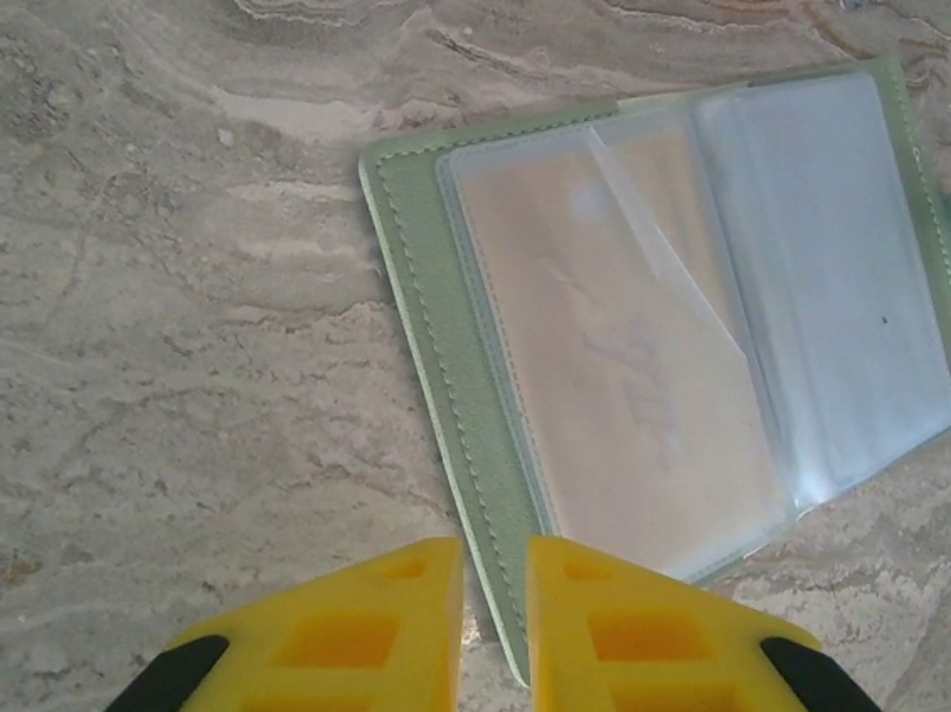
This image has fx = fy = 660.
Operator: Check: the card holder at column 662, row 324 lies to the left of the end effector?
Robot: no
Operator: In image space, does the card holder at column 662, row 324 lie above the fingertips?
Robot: yes
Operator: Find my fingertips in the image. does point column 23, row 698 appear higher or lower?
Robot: lower
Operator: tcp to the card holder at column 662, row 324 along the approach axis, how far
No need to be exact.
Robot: 0.07 metres
